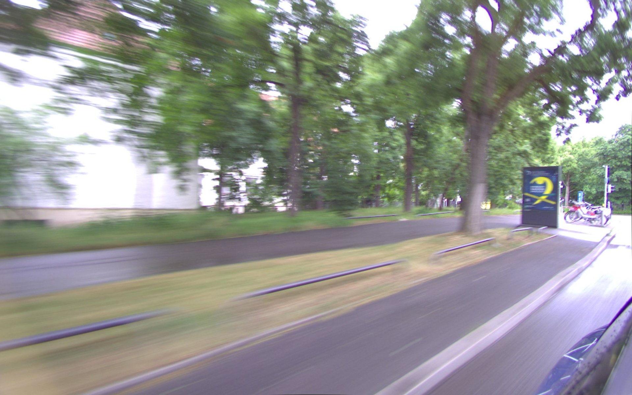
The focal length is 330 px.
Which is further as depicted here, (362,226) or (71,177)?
(71,177)

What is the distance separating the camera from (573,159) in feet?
181

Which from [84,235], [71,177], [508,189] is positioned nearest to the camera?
[84,235]

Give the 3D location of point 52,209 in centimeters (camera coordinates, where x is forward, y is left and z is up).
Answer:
(1714, 1362, -81)

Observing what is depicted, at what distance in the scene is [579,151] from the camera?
5687 centimetres

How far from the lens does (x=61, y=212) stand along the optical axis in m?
17.4

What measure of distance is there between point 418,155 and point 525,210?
5565 mm

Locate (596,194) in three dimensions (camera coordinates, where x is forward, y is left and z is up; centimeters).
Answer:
(5438, -4736, -4)

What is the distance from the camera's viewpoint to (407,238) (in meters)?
8.76

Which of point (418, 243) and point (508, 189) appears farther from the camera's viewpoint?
point (508, 189)

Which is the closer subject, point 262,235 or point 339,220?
point 262,235

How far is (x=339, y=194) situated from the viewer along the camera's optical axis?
44.7 ft

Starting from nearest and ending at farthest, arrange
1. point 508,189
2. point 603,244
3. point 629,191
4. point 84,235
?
point 84,235, point 603,244, point 508,189, point 629,191

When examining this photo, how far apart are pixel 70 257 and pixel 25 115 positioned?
15264mm

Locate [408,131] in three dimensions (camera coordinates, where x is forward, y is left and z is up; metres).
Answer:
(18.14, -5.35, 3.32)

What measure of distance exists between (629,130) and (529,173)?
54.2m

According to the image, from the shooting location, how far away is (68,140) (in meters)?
14.3

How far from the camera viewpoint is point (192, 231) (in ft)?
27.8

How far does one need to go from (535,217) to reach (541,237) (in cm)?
518

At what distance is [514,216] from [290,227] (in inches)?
591

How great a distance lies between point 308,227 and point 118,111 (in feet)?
20.2

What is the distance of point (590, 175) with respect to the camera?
6306 centimetres

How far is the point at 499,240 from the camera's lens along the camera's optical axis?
8271mm
